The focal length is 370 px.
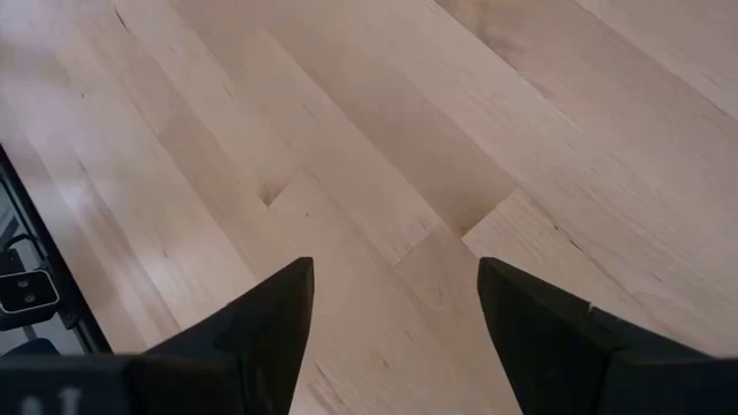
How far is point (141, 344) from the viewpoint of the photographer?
1.132 ft

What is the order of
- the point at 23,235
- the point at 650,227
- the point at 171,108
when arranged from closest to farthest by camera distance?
the point at 650,227, the point at 171,108, the point at 23,235

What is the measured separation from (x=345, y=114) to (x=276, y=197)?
3.26 inches

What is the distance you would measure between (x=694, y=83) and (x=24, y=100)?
0.609 meters

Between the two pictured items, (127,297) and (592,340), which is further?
(127,297)

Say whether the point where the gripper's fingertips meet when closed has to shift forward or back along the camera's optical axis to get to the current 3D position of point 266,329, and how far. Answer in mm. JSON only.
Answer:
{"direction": "back", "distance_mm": 44}

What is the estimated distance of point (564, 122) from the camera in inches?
8.30

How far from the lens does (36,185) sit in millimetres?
414

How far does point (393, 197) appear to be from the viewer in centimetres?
25.0

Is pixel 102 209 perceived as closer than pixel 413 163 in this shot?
No

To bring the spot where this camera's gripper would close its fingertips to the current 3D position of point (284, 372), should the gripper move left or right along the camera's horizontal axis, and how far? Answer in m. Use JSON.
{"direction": "left", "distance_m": 0.027}

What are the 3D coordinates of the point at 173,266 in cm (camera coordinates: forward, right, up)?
(32.9, -17.0, -5.4)

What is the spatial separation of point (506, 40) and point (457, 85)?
0.038 m

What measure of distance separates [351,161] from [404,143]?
40 mm

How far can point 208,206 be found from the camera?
31.3 cm

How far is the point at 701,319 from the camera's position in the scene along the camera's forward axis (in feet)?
0.613

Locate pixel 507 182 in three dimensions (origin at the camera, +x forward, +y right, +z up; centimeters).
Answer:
(22.2, 8.5, 1.4)

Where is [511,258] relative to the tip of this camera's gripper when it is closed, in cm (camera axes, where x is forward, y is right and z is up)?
(11.2, 7.6, -1.3)

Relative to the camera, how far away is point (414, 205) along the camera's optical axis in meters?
0.244

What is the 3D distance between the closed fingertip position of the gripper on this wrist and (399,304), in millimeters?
147

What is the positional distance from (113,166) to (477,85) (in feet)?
1.131

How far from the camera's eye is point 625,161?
0.199 metres

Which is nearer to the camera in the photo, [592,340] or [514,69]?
[592,340]

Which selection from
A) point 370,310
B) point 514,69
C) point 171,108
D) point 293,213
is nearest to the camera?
point 514,69

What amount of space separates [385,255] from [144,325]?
0.817ft

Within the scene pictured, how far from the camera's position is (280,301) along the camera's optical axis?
7.4 cm

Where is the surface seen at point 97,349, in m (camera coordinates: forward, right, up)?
(0.365, -0.265, -0.142)
